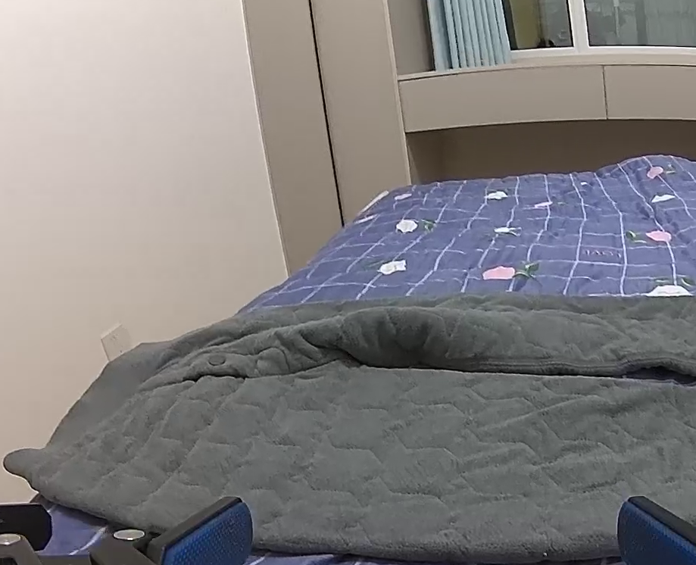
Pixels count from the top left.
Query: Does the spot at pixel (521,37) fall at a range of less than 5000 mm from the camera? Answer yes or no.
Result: Yes
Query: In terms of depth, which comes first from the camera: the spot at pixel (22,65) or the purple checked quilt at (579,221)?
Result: The purple checked quilt at (579,221)
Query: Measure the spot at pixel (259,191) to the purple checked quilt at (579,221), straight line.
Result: 1386 mm
